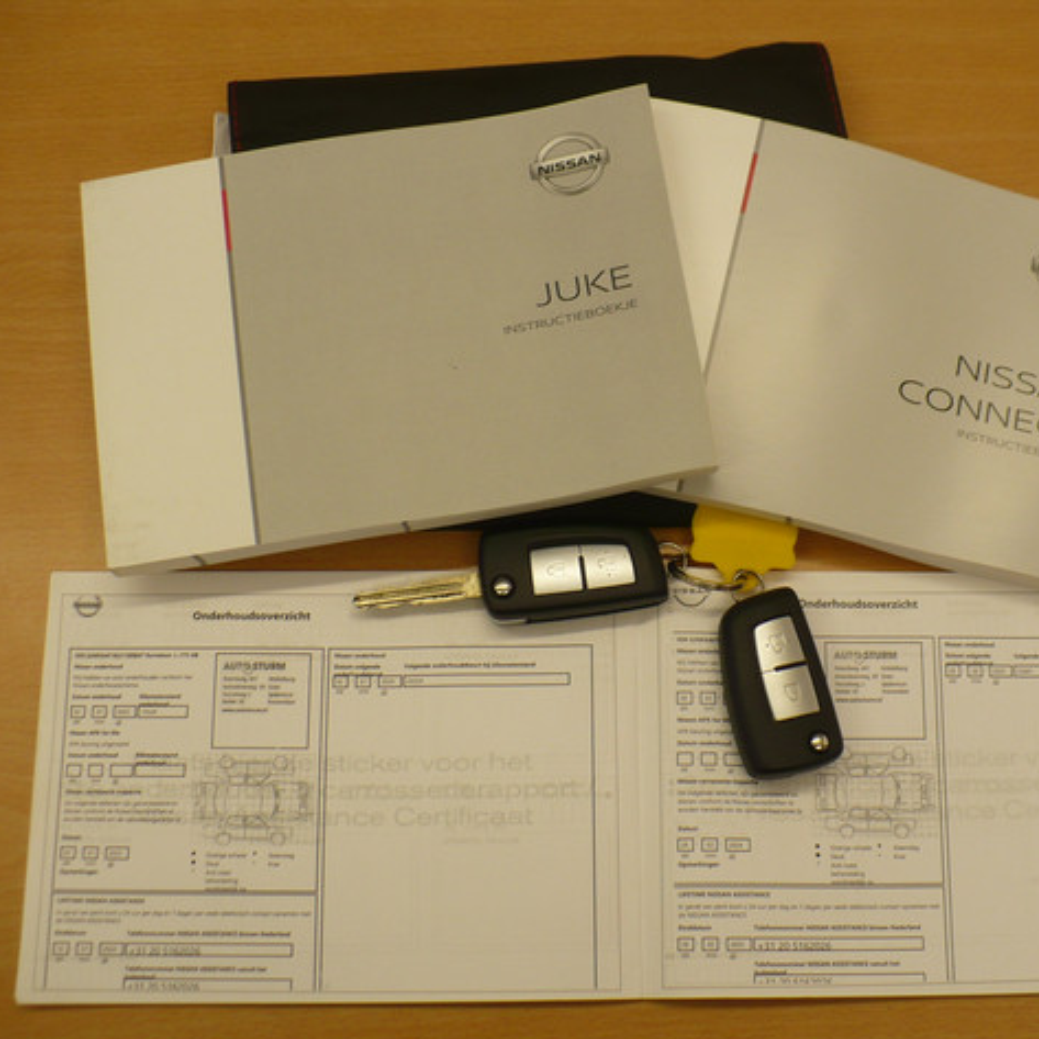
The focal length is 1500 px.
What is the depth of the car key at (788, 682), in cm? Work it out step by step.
Opposite edges: (748, 596), (799, 773)
Actual span ~ 6.6 cm
Span in pixels = sqrt((799 - 748)**2 + (773 - 596)**2) = 184 px
Distance from the camera = focal length * actual span / span in pixels = 1500 * 6.6 / 184 = 53.8 cm
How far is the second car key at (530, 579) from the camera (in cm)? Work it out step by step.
Opposite edges: (352, 598), (668, 577)
Actual span ~ 11.4 cm
Span in pixels = sqrt((668 - 352)**2 + (598 - 577)**2) = 317 px
Distance from the camera = focal length * actual span / span in pixels = 1500 * 11.4 / 317 = 53.9 cm
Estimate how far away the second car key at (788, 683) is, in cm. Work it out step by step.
Opposite edges: (749, 595), (801, 774)
Actual span ~ 6.6 cm
Span in pixels = sqrt((801 - 749)**2 + (774 - 595)**2) = 186 px
Distance from the camera = focal length * actual span / span in pixels = 1500 * 6.6 / 186 = 53.2 cm
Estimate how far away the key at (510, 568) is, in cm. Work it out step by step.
Opposite edges: (353, 596), (667, 576)
Actual span ~ 11.3 cm
Span in pixels = sqrt((667 - 353)**2 + (596 - 576)**2) = 315 px
Distance from the camera = focal length * actual span / span in pixels = 1500 * 11.3 / 315 = 53.8 cm
